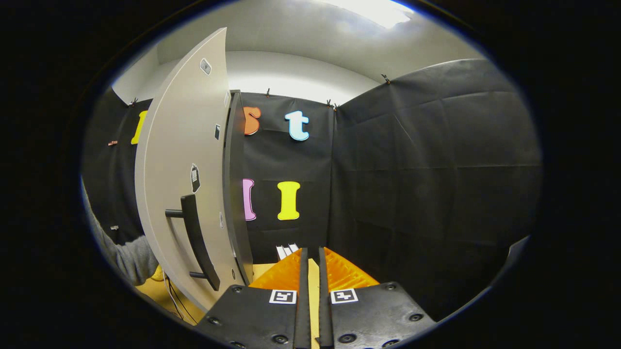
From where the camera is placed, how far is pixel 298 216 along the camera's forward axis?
3.772 ft

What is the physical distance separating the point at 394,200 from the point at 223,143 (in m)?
0.816

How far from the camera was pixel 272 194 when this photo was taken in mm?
1072

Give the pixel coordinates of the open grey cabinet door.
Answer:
[182, 165]

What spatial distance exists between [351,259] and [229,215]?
976 millimetres

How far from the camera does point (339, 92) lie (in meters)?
1.761

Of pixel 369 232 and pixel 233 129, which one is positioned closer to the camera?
pixel 233 129

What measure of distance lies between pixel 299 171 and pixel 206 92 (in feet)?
3.175

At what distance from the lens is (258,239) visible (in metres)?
1.019

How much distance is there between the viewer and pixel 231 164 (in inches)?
17.44

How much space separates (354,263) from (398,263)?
411mm

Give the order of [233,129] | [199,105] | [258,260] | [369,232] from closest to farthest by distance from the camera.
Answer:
[199,105], [233,129], [369,232], [258,260]

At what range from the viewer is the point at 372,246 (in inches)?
32.61

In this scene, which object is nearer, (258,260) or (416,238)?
(416,238)

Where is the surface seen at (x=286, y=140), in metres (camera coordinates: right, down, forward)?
(-0.188, -0.319, 1.119)

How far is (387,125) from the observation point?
0.776m

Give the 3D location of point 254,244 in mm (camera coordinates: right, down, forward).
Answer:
(-428, 554, 1005)

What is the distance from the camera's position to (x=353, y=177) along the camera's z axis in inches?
41.28
